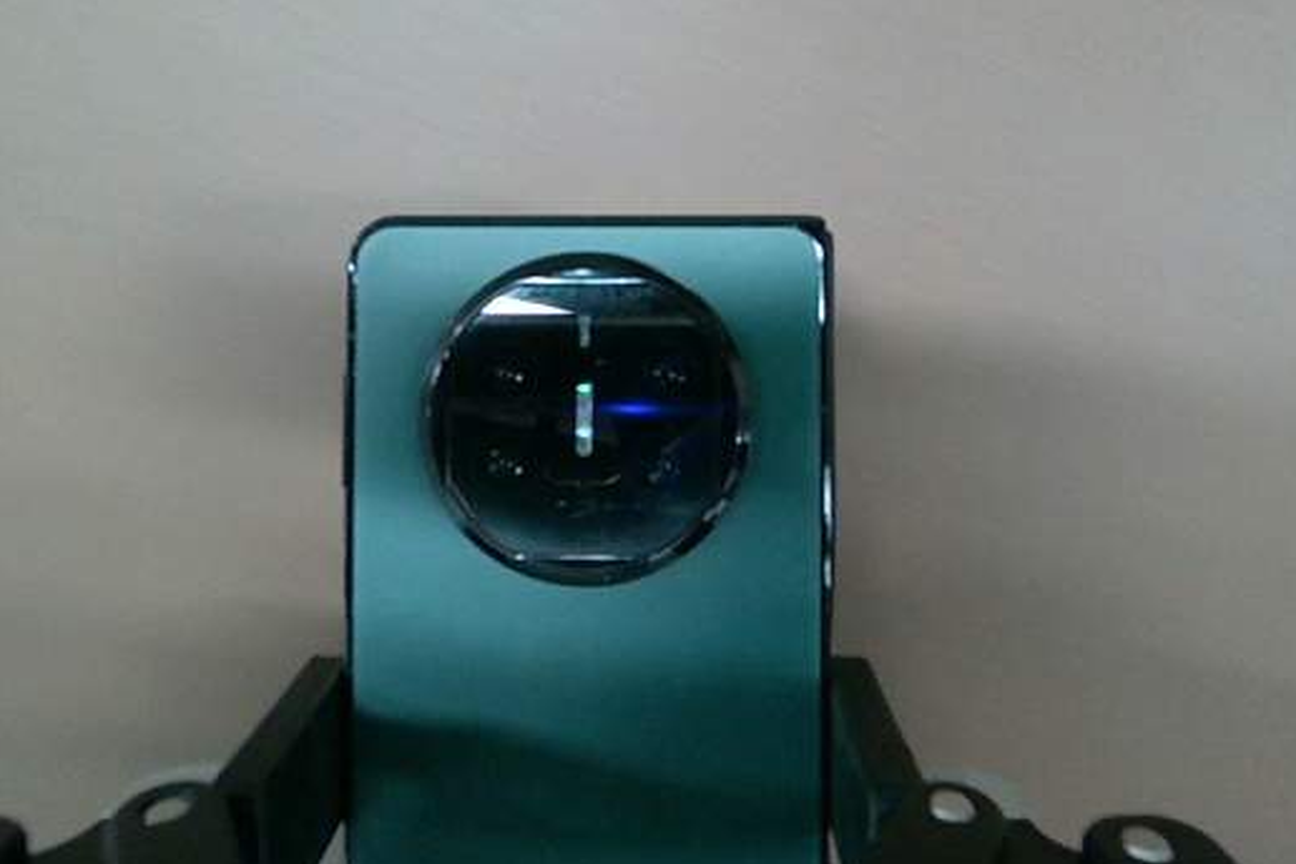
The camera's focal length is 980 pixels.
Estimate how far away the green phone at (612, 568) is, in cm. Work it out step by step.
Actual size ≈ 6.7 cm
Edges: (347, 568), (830, 568)
Size in pixels = 830 − 347 = 483 px
Depth = focal length × actual size / size in pixels = 980 × 6.7 / 483 = 13.6 cm
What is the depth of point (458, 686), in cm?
13.5
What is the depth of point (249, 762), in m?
0.122
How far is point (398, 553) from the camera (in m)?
0.136
